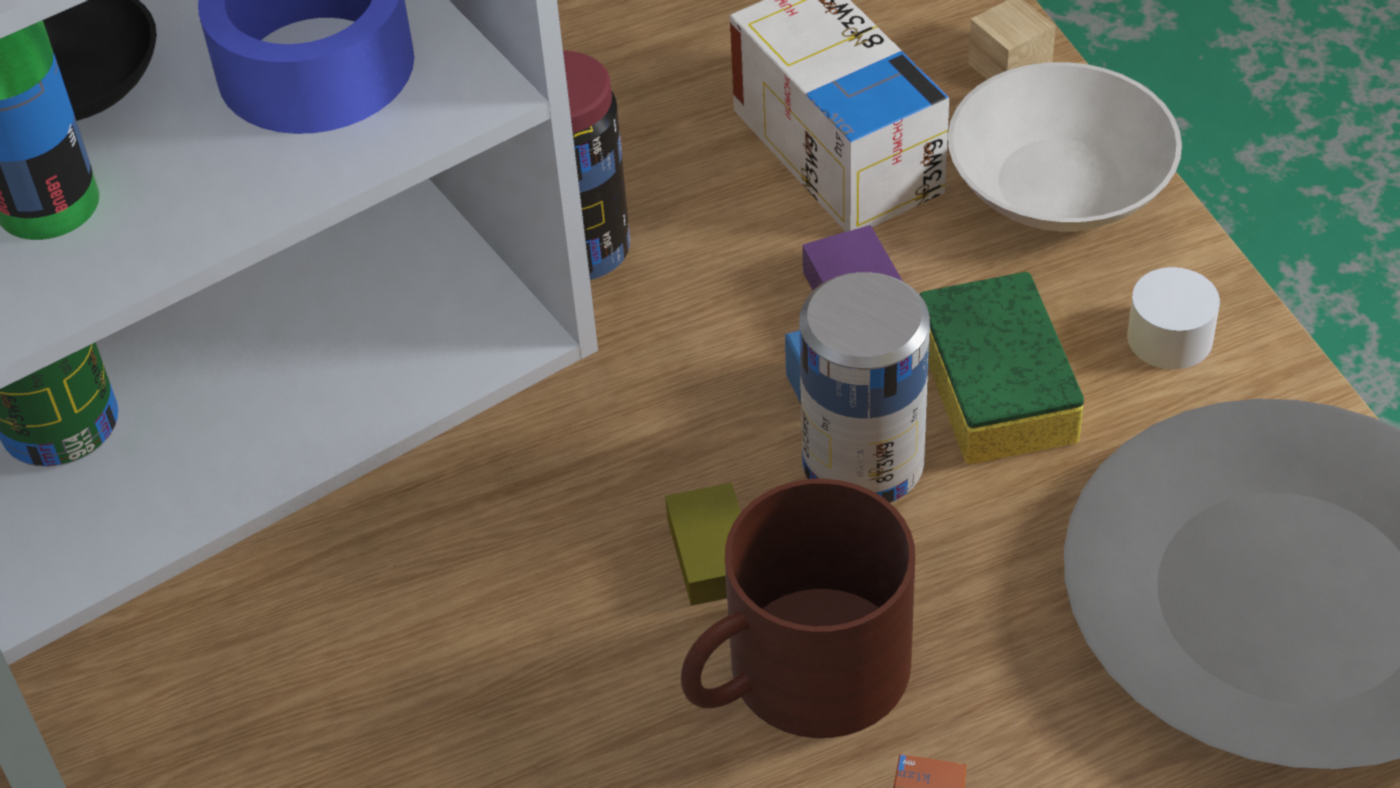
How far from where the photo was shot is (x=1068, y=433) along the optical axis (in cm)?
129.2

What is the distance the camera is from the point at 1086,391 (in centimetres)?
132.7

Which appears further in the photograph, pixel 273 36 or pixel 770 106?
pixel 770 106

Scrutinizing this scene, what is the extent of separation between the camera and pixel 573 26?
154.9 cm

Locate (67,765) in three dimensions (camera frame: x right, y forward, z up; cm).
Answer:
(-31.8, 119.7, -18.7)

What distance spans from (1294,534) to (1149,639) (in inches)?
4.26

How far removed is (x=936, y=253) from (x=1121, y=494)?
21.5cm

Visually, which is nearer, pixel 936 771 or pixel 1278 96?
pixel 936 771

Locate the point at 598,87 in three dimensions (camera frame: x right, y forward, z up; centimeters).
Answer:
(-5.6, 131.0, 16.9)

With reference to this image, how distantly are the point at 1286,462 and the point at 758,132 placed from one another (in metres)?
0.392

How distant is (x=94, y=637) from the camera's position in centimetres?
124.8

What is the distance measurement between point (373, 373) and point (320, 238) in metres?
0.116

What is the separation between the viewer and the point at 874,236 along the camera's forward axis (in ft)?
4.526

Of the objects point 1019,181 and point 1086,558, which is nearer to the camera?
point 1086,558

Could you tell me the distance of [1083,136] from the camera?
1450mm

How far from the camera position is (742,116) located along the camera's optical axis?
4.856 ft

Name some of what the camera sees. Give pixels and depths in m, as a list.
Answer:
- block (702,538): 1.246 m
- plate (1250,579): 1.233 m

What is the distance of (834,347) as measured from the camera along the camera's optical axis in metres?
1.193
